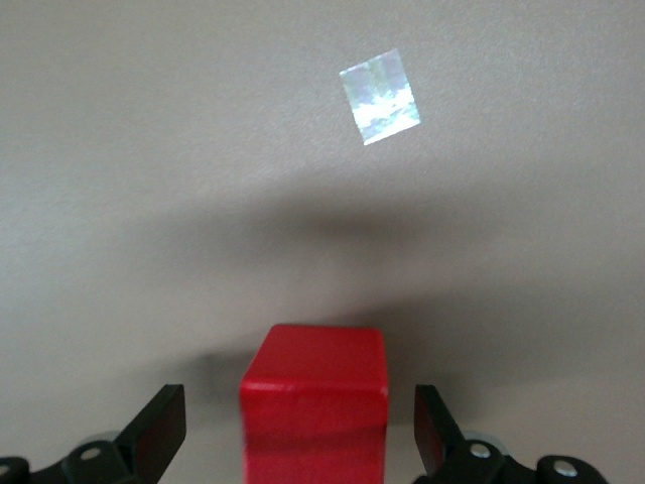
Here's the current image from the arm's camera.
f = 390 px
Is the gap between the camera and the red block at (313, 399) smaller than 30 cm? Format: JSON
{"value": true}

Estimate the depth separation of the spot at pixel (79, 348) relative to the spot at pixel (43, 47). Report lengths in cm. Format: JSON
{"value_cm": 2.4}

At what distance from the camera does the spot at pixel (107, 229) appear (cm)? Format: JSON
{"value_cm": 16.9}

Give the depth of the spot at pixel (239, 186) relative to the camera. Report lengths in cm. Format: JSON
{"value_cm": 16.2}

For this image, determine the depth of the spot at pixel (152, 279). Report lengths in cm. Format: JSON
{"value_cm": 17.2}

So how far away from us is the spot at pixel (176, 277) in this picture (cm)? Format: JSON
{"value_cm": 17.1}

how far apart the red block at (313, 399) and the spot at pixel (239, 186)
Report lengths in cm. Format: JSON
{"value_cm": 8.9}

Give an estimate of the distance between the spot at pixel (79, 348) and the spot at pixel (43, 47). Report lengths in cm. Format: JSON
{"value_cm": 13.0}

